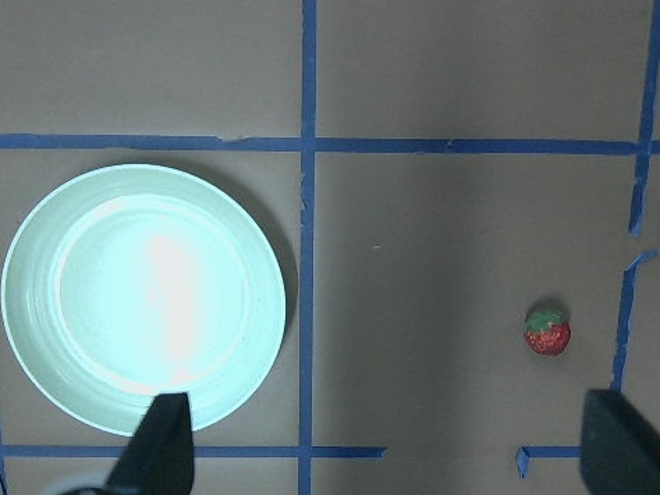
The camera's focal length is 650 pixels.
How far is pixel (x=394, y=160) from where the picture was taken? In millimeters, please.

Its depth is about 464 mm.

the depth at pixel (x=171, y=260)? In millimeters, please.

It's 472 mm away.

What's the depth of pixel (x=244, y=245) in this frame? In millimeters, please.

Looks like 463 mm.

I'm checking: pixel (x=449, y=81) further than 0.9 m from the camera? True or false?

False.

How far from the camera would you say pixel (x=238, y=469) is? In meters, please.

I'd estimate 0.513 m.

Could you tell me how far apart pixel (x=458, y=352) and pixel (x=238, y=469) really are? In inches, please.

~7.7 in

